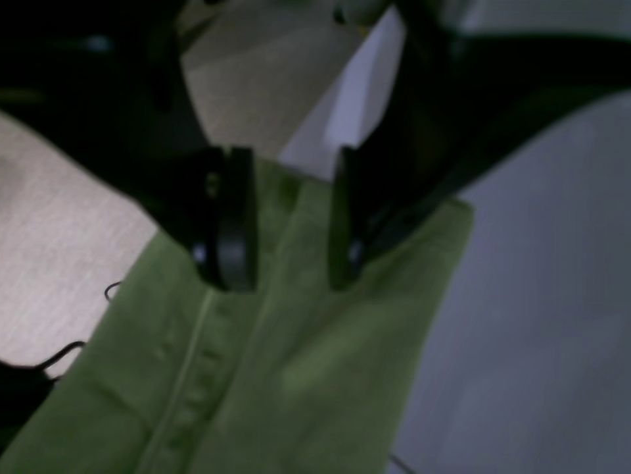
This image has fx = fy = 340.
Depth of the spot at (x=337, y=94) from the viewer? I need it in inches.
Roughly 7.6 in.
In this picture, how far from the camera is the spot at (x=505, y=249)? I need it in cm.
It's 15.0 cm away.
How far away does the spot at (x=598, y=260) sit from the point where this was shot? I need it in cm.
It's roughly 14.4 cm from the lens.
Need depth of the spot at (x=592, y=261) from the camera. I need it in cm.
The camera is 14.4 cm from the spot at (x=592, y=261).
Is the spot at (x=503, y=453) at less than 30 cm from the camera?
Yes.
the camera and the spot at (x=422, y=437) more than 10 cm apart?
Yes.
